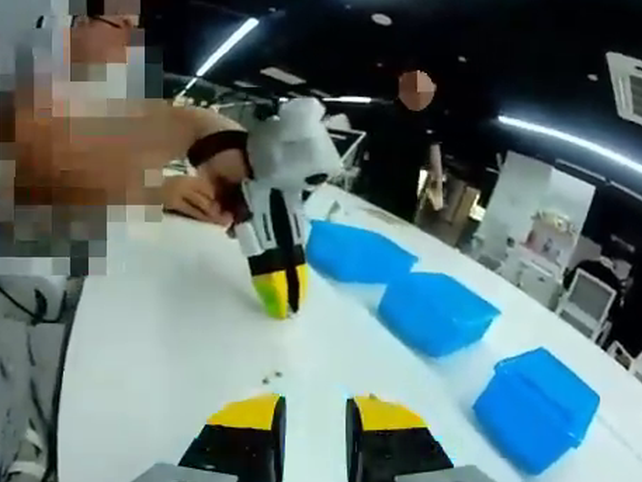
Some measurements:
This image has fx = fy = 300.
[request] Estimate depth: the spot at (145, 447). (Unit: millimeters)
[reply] Approximately 109 millimeters.
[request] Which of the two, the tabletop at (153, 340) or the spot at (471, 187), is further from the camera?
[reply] I'd go with the spot at (471, 187).
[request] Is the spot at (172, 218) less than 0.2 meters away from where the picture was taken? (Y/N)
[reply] N
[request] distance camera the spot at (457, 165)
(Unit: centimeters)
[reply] The spot at (457, 165) sits about 426.8 centimeters away.
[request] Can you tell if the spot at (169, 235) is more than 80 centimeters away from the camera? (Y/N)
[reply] N
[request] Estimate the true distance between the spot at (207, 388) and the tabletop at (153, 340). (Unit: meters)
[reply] Roughly 0.059 meters in a straight line.
